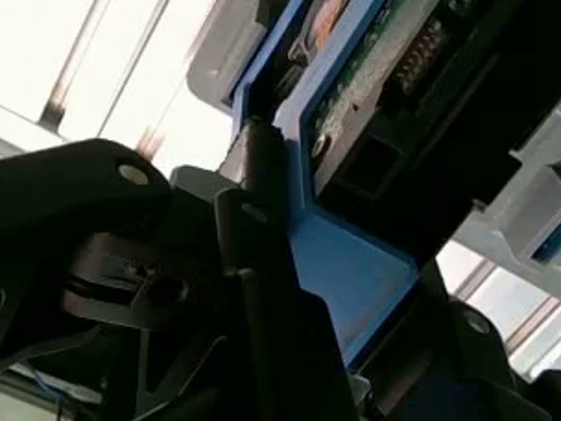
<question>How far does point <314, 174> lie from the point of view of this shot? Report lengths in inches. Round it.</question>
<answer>Close to 5 inches.</answer>
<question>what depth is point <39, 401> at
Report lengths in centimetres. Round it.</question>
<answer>Depth: 128 centimetres.</answer>
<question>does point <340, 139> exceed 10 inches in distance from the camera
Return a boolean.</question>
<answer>false</answer>
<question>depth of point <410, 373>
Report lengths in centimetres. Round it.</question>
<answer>I'd estimate 13 centimetres.</answer>
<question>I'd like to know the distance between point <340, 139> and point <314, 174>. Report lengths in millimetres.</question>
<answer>I'd say 9 millimetres.</answer>
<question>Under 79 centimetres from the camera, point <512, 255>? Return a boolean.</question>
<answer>true</answer>
